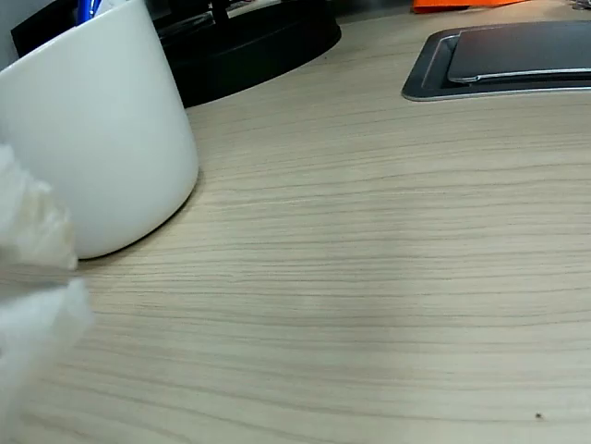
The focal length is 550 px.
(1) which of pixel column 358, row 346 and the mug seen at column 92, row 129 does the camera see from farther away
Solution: mug seen at column 92, row 129
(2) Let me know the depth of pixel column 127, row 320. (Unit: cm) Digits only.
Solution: 16.3
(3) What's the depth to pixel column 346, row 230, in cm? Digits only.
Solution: 16.8
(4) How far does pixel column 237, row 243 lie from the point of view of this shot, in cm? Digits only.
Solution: 18.0
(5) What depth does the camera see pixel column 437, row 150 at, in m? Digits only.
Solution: 0.192
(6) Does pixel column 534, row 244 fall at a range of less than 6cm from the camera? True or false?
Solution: False.
